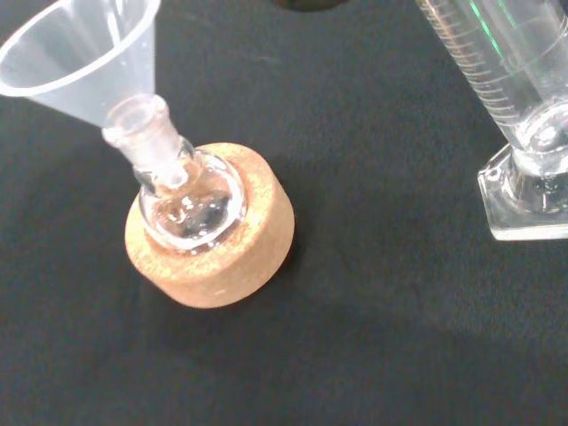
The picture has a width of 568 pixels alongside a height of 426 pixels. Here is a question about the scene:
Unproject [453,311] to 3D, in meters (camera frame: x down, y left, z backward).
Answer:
(0.040, -0.069, -0.224)

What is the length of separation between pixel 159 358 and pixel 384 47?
21.5cm

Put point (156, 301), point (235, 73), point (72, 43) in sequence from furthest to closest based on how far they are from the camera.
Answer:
point (235, 73)
point (156, 301)
point (72, 43)

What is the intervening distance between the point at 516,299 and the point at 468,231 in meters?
0.04

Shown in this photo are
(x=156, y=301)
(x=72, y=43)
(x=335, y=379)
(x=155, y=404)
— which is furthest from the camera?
(x=156, y=301)

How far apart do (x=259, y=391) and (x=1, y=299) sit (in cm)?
17.4

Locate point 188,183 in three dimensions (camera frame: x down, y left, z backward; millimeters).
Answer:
(-13, 43, -239)

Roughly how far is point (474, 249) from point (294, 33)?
0.651 ft

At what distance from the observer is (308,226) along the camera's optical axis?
271mm

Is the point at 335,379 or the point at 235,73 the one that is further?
the point at 235,73

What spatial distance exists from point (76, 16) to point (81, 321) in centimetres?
15.8

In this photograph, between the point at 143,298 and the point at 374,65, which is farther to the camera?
the point at 374,65

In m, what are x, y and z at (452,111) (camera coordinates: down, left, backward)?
(-0.053, -0.085, -0.281)

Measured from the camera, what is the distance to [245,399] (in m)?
0.23

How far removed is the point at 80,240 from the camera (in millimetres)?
319

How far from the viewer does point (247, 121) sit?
1.074ft

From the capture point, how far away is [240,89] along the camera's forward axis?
0.35 m

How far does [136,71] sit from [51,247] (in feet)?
0.57

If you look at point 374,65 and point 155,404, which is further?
point 374,65

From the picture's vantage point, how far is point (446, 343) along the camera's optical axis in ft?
0.71

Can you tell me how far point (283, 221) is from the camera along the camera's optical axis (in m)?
0.26

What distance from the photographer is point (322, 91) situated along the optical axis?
32.0cm

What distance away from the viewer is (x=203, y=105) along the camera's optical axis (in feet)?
1.15
